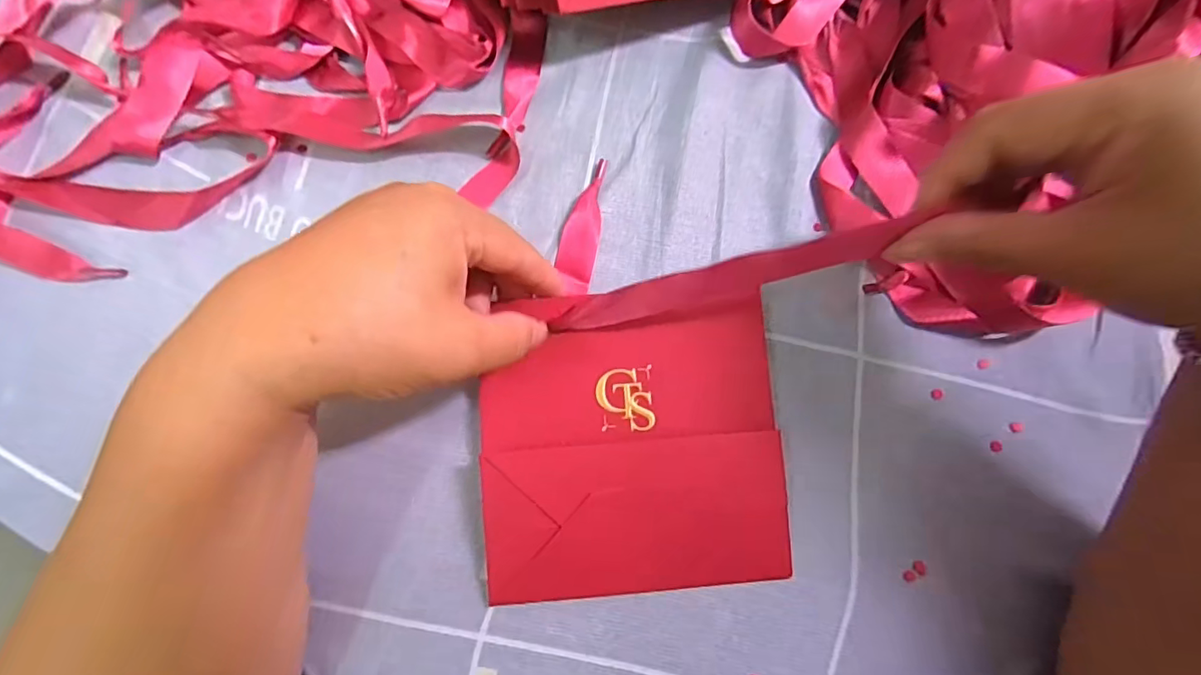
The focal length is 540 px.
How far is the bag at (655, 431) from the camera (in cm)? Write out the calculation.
Edges: (479, 456), (783, 454)
Physical size: about 14.3 cm
Size in pixels = sqrt((783 - 479)^2 + (456 - 454)^2) = 304 px
Depth = focal length * physical size / size in pixels = 540 * 14.3 / 304 = 25.4 cm
